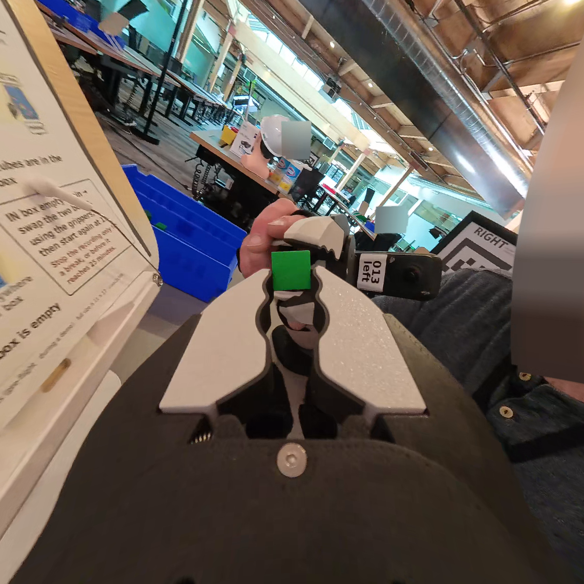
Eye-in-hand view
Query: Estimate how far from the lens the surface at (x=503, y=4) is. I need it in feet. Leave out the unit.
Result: 8.7
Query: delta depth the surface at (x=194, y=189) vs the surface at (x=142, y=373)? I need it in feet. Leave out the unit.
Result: 7.1
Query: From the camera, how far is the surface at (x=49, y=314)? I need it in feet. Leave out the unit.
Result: 0.4
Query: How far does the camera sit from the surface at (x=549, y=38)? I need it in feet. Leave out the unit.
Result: 8.7
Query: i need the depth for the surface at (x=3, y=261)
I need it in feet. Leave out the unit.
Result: 0.4
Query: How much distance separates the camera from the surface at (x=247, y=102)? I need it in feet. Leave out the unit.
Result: 9.2
